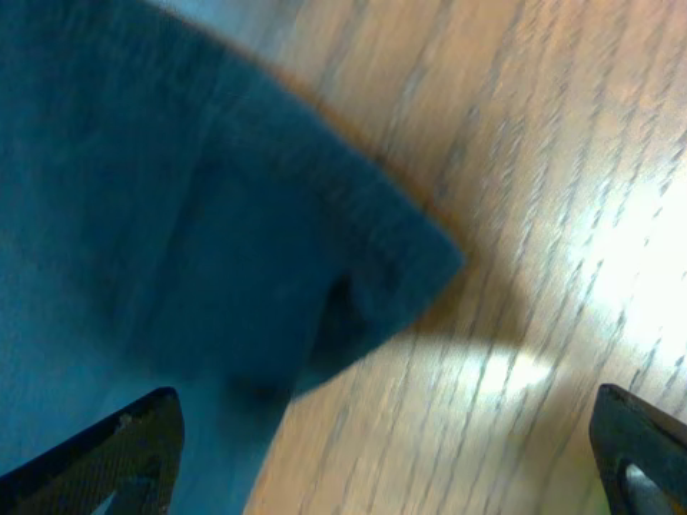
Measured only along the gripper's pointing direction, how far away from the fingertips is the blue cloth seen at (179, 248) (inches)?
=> 1.6
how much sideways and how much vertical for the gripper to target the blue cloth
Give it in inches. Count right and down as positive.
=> [-2.1, -0.9]
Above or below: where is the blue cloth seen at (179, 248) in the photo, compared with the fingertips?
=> above
